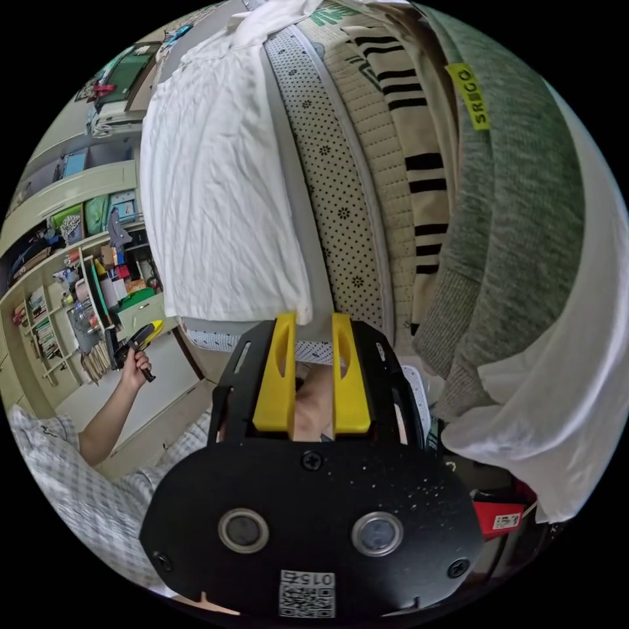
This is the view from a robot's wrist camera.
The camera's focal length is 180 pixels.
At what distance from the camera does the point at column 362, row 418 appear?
6.1 centimeters.

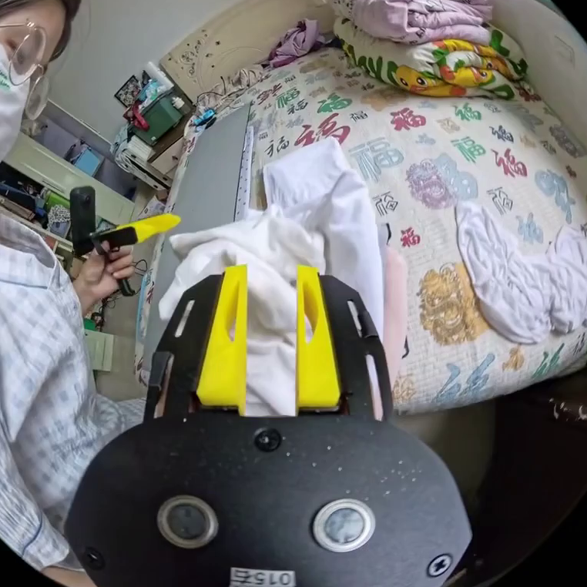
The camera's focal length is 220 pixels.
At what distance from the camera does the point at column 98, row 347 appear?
167.8 centimeters.

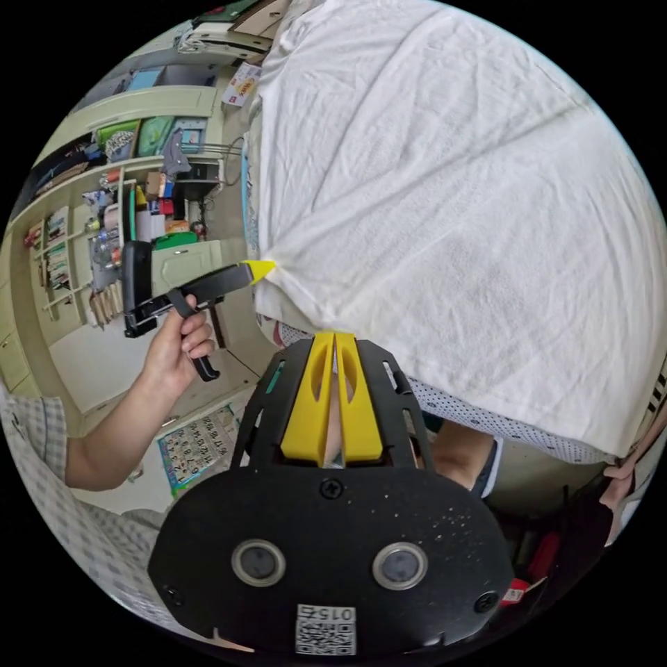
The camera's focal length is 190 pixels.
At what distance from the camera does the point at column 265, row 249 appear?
27.1 centimeters.

